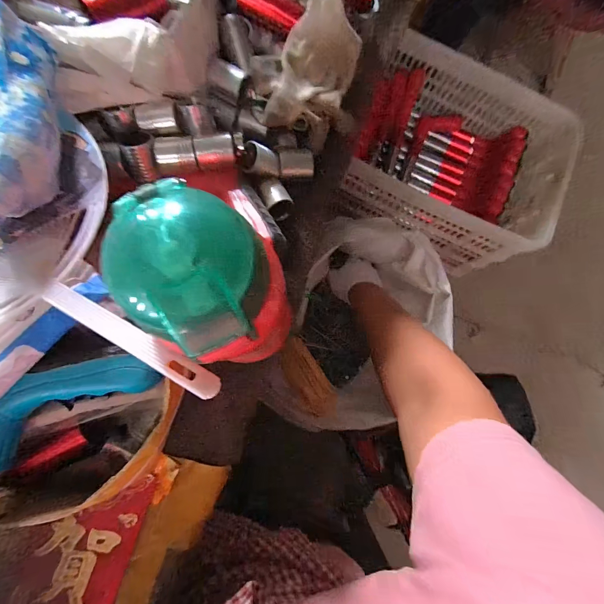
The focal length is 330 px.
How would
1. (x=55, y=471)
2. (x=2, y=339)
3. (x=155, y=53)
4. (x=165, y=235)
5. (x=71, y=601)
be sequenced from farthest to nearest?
(x=71, y=601), (x=155, y=53), (x=55, y=471), (x=2, y=339), (x=165, y=235)

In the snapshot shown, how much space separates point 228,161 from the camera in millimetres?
291

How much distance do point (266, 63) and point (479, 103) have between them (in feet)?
2.493

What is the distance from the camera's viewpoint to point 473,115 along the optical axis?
2.762 feet

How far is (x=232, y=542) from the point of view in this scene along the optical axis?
0.365 m

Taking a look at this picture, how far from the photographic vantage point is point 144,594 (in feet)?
0.882

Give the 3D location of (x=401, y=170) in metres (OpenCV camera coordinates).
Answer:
(0.261, -0.346, 0.858)

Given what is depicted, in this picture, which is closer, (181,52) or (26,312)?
(26,312)

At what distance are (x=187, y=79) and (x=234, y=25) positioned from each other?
3.40 inches

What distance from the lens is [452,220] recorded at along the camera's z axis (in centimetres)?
73.2

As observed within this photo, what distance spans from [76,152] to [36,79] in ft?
0.148

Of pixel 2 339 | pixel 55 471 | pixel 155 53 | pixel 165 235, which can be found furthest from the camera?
pixel 155 53

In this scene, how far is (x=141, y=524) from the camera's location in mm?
279

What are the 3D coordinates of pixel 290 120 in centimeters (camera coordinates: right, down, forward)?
(-1.0, -16.7, 30.1)

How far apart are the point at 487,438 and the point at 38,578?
381 mm

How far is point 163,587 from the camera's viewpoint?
322mm

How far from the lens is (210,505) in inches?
11.27

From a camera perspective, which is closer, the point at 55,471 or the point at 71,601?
the point at 55,471

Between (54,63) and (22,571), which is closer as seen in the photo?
(54,63)

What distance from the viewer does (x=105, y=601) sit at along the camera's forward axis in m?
0.267

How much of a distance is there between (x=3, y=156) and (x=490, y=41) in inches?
59.03

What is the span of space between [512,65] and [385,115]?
25.75 inches

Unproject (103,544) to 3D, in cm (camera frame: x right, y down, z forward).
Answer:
(-16.6, 20.3, 27.4)
